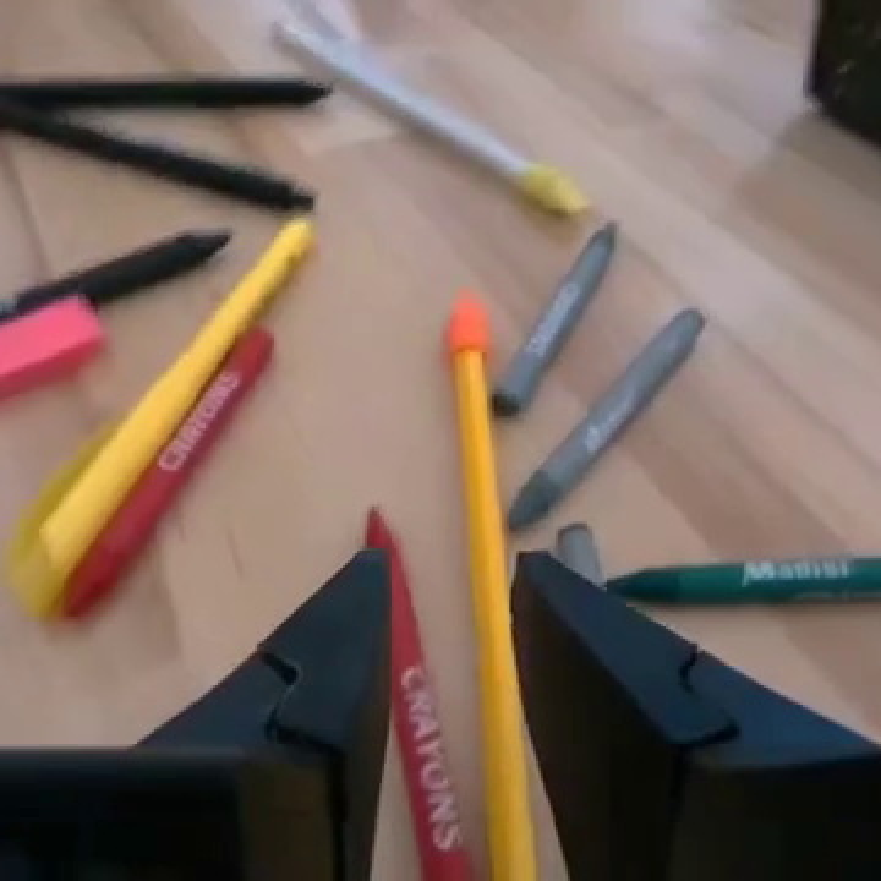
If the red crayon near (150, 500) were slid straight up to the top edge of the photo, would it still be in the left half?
Yes.

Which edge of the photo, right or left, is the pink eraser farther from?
Right.

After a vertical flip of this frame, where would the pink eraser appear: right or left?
Left.

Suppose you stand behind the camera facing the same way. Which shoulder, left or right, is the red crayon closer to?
Left.

